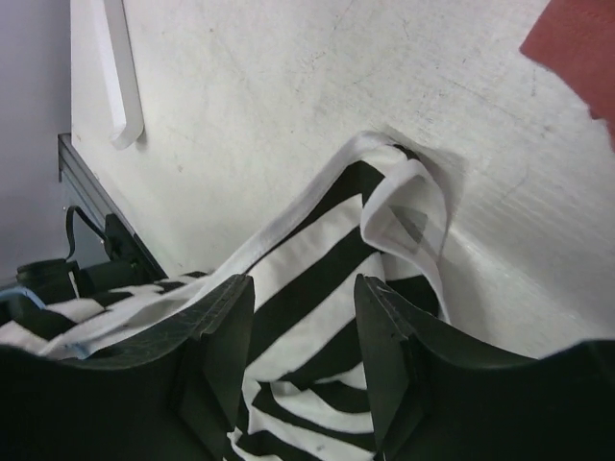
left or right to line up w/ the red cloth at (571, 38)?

right

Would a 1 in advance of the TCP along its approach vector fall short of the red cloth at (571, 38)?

yes

